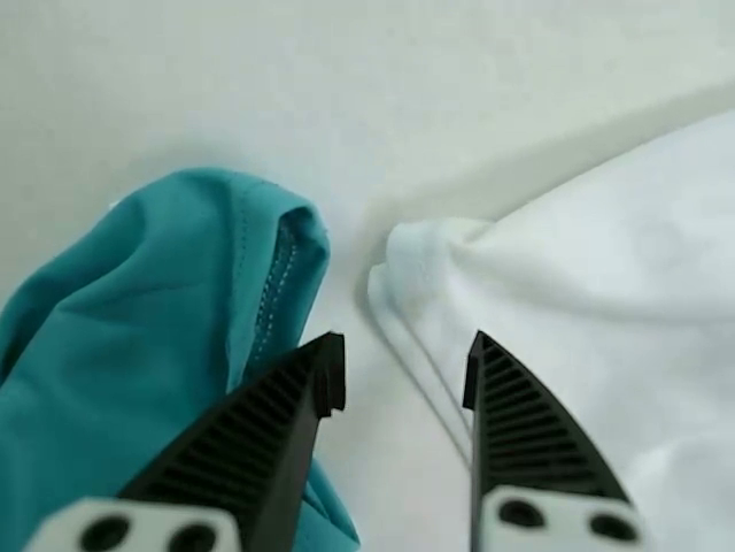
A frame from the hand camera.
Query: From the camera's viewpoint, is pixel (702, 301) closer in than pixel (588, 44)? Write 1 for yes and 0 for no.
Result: 0
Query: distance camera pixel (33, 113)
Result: Roughly 0.136 m.
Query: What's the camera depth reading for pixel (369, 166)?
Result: 0.141 m from the camera.
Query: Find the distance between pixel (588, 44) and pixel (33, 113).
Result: Looks like 0.143 m.
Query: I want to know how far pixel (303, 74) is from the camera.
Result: It's 0.132 m away.
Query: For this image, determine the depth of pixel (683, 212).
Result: Somewhere near 0.145 m.
